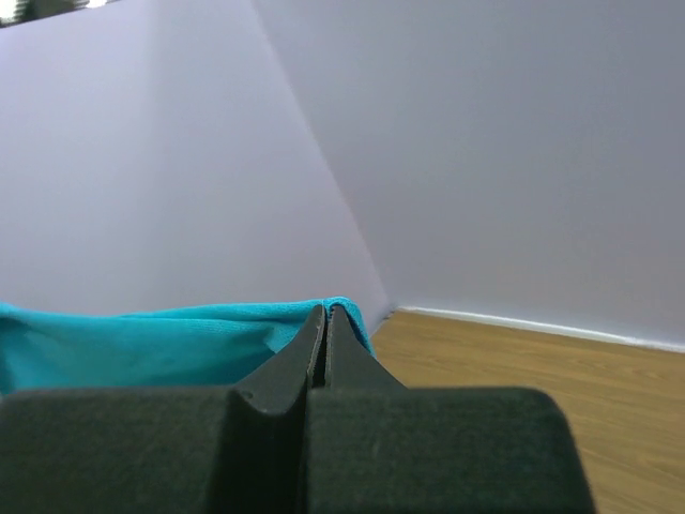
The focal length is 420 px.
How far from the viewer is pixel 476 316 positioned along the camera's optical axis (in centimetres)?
103.2

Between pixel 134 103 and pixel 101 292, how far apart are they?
1.183 ft

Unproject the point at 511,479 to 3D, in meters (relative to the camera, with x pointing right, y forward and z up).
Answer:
(0.012, 0.030, -0.016)

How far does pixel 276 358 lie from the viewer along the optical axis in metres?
0.097

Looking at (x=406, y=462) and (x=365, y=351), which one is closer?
(x=406, y=462)

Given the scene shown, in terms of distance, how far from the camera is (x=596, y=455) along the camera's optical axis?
0.623 m

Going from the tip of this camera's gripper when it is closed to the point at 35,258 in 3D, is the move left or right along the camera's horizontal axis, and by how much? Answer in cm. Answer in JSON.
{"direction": "left", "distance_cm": 51.7}

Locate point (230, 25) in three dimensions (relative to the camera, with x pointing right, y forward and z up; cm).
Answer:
(-25.0, 90.8, 51.0)

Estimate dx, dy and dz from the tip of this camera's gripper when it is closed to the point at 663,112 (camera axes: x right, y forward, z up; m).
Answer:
(0.439, 0.416, 0.219)

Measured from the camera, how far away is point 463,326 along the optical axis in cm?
102.0

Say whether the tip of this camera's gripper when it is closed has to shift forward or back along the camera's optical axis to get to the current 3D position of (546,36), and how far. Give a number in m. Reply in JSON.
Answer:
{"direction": "forward", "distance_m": 0.456}

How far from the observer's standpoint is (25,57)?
67.2cm

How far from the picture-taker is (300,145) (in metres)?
1.036

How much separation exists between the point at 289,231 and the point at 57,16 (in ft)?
1.936

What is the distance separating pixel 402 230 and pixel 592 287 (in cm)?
44.0

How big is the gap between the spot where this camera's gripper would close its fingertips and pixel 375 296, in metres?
1.085

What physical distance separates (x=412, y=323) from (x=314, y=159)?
1.643 ft

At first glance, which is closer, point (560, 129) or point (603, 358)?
point (560, 129)

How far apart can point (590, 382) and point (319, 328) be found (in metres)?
0.782

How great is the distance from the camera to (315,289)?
108.7 centimetres

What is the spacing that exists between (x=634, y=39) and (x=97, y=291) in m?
0.923

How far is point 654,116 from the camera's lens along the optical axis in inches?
22.57

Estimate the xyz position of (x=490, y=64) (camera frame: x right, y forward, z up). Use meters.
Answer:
(0.237, 0.680, 0.317)

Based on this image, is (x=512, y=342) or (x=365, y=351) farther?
(x=512, y=342)

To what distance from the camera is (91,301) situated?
2.479 ft

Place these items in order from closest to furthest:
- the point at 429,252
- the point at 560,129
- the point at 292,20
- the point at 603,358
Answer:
the point at 560,129
the point at 603,358
the point at 292,20
the point at 429,252

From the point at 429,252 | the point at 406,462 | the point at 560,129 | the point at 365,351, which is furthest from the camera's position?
the point at 429,252
